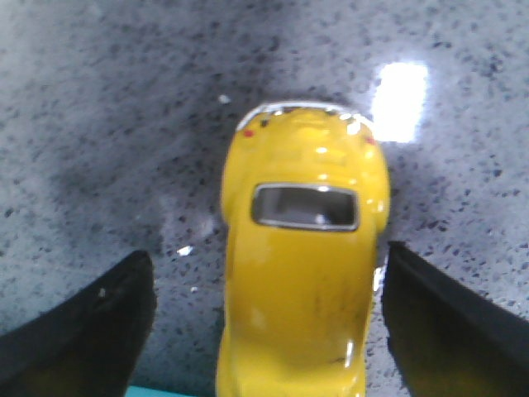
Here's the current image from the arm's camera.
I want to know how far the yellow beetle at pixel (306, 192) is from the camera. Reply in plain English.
About 9 cm from the camera.
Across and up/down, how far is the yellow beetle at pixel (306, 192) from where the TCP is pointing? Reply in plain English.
Move the gripper 1 cm to the right and 4 cm up.
